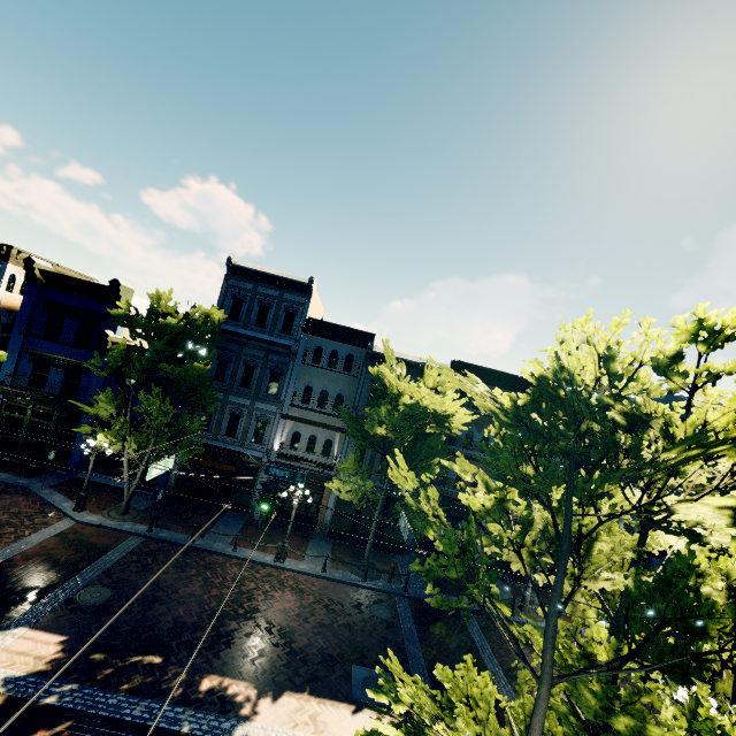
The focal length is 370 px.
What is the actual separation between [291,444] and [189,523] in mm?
6589

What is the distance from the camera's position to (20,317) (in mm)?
21141

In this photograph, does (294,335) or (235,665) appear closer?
(235,665)

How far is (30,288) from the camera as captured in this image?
21.2 metres

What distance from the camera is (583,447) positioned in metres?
6.20

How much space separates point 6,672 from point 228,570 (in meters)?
7.37

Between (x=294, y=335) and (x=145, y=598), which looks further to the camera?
(x=294, y=335)

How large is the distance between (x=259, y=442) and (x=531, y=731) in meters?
18.9

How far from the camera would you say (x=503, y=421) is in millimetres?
5211

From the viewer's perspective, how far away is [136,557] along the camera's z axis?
15.2 m

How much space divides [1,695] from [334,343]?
58.5 feet

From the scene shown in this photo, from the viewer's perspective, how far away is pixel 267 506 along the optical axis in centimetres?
1223

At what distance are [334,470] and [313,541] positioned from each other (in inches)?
153

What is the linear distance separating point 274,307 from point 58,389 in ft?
43.5

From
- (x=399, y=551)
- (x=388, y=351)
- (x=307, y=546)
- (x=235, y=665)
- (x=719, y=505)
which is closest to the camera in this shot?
(x=719, y=505)

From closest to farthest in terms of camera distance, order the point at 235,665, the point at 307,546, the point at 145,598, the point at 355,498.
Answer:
the point at 235,665
the point at 145,598
the point at 355,498
the point at 307,546

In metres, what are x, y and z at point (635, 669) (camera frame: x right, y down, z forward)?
(2.99, 3.37, 4.11)

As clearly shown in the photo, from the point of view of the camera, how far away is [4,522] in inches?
603

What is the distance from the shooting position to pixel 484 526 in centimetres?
2219

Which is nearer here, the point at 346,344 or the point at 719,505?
the point at 719,505

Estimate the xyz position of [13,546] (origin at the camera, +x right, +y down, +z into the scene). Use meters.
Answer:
(-13.44, 6.78, 13.95)

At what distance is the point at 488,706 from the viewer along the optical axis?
6.68 meters

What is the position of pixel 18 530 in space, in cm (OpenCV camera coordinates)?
(-1425, 664, 1502)
